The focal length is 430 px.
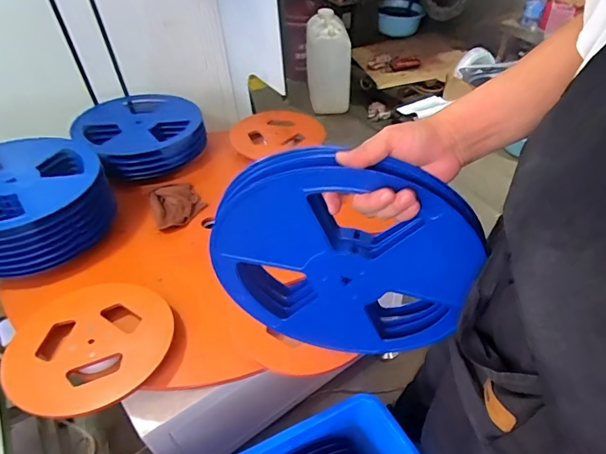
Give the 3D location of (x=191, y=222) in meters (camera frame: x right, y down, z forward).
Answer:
(-0.259, -0.004, 1.100)

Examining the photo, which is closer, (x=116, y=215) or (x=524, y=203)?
(x=524, y=203)

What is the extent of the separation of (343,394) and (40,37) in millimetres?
1268

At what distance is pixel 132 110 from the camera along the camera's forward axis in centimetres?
135.0

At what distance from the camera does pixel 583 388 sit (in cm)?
21.5

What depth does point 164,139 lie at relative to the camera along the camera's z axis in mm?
1243

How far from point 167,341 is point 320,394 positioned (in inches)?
22.86

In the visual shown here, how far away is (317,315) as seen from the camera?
1.875ft

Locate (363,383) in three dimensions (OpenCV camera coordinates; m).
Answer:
(0.190, 0.480, 1.250)

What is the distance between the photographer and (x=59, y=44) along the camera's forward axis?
1326 mm

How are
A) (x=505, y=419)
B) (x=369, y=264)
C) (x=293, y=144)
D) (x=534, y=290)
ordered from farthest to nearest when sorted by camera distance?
(x=293, y=144) > (x=369, y=264) > (x=505, y=419) > (x=534, y=290)

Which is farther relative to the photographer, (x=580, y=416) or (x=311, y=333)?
(x=311, y=333)

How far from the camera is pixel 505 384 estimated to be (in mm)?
365

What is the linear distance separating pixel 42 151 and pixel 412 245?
39.16 inches

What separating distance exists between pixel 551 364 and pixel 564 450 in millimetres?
145

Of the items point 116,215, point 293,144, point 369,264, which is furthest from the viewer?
point 293,144

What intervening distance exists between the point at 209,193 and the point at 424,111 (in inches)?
61.61

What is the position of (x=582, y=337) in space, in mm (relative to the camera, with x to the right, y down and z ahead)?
(161, 63, 221)

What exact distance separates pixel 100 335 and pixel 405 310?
0.565 meters

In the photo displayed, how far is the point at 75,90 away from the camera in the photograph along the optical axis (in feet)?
4.488

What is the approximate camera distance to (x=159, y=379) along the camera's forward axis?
77.8 cm

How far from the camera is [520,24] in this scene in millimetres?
2400

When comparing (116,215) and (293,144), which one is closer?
(116,215)
